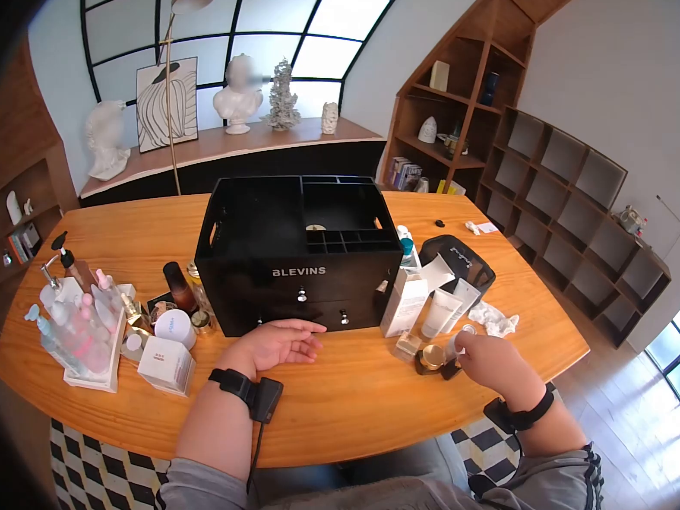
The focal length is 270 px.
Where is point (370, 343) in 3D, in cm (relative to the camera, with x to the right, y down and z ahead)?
(5.4, 16.3, 46.9)

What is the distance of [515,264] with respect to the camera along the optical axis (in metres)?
0.697

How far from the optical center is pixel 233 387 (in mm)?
310

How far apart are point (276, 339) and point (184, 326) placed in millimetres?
173

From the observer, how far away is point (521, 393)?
25.9cm

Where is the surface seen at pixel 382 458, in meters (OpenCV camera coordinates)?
(0.070, 0.402, 0.404)

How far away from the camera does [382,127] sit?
219.9 cm

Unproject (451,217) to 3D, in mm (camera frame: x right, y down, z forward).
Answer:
(373, -125, 832)

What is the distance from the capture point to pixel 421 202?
89.9 cm

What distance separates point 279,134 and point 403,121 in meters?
1.092

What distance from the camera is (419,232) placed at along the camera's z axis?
0.717 meters

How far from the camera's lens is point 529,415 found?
0.248m

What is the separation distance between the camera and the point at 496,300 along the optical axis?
1.909 ft

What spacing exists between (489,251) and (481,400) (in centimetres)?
49.6

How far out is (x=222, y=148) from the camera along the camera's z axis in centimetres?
204.4

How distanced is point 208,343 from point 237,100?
2.170m

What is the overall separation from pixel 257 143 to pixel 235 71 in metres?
0.683

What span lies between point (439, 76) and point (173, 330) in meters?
2.201
